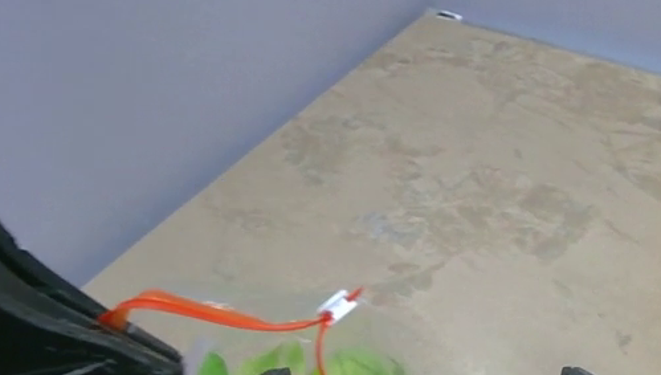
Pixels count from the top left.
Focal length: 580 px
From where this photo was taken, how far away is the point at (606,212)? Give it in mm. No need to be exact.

501

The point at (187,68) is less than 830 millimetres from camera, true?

Yes

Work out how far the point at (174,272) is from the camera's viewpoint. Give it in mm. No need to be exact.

609

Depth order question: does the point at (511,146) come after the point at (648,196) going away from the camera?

Yes

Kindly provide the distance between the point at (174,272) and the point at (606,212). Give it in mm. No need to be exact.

429

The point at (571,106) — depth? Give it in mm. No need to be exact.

620

